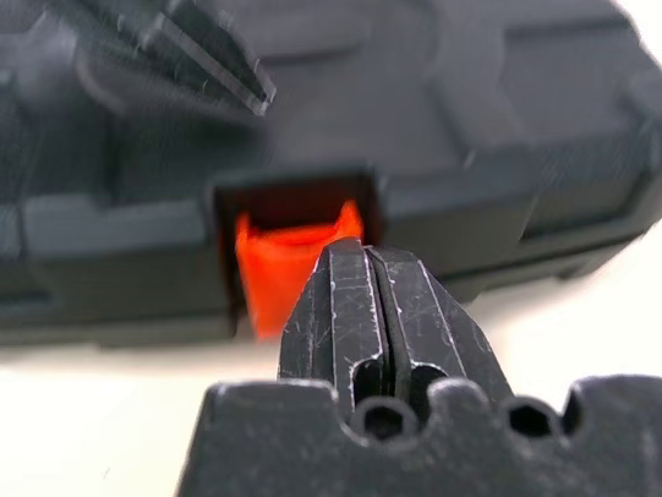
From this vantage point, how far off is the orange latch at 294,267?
10.9 centimetres.
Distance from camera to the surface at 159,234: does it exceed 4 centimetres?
Yes.
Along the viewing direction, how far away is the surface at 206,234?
11.1 centimetres.
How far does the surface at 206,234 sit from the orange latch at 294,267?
2.2 centimetres.
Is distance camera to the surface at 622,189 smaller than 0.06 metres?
No.
